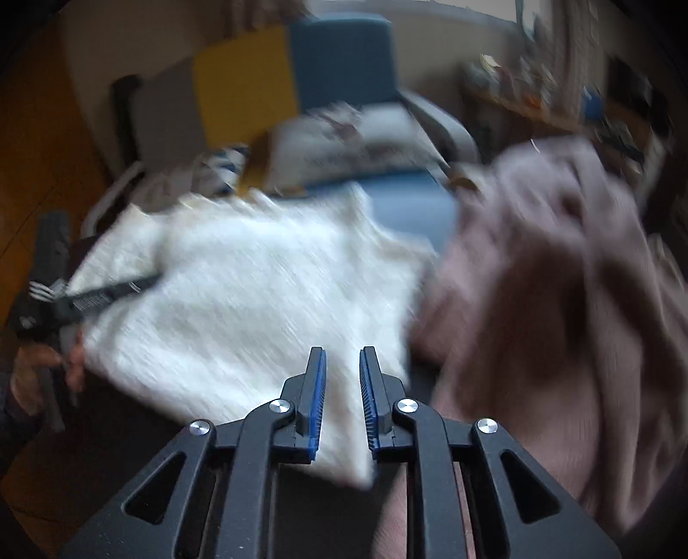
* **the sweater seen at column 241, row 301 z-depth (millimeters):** 205
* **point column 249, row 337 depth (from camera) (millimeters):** 191
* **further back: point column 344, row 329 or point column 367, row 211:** point column 367, row 211
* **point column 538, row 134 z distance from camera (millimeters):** 703
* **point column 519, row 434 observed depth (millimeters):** 116
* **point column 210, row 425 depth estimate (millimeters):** 64
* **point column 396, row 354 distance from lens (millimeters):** 178
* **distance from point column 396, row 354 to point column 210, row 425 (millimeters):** 138
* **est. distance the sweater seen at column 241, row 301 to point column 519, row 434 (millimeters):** 225
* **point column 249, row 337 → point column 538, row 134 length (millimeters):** 1207
